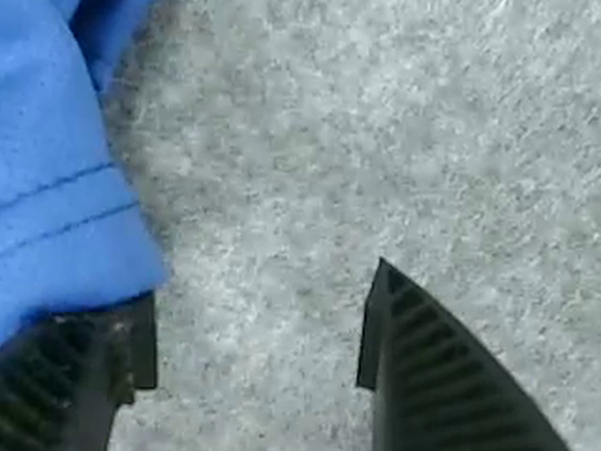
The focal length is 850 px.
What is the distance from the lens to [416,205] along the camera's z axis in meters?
0.169

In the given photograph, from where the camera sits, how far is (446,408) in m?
0.105

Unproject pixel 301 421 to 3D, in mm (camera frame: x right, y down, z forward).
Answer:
(0, 41, 181)

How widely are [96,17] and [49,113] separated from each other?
0.022m

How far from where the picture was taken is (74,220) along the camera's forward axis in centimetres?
12.1

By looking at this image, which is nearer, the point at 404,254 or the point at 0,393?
the point at 0,393

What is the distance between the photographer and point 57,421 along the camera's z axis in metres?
0.098

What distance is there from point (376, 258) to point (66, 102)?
0.238ft

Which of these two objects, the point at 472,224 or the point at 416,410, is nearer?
the point at 416,410

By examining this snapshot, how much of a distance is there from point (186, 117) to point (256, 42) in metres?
0.019

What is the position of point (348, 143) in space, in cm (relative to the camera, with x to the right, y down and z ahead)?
(0.9, -1.5, 16.1)

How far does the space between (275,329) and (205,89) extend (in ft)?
0.167

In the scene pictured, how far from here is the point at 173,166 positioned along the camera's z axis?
15.7cm

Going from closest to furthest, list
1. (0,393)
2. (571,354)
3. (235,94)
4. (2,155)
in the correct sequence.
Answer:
(0,393)
(2,155)
(235,94)
(571,354)

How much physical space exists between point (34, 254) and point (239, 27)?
0.057m

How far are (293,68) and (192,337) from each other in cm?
5.7

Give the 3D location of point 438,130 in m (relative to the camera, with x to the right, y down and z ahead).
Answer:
(0.026, -0.018, 0.164)

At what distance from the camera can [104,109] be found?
0.151 metres

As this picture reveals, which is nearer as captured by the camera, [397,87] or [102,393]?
[102,393]

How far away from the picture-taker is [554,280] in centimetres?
18.2

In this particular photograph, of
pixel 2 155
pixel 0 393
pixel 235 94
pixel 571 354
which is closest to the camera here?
pixel 0 393

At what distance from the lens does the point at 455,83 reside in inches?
6.33

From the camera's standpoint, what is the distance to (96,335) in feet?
0.379
